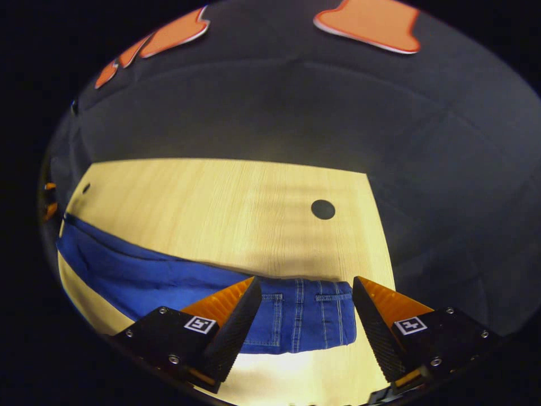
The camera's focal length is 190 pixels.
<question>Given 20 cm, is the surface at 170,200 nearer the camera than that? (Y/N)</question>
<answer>N.</answer>
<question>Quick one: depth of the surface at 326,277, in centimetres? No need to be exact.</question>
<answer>29 cm.</answer>
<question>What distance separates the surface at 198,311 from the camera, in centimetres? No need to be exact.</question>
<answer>9 cm.</answer>
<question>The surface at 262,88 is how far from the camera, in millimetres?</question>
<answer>249 mm.</answer>
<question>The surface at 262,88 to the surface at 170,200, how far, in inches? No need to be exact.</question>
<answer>13 in.</answer>
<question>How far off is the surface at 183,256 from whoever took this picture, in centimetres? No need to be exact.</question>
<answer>30 cm.</answer>
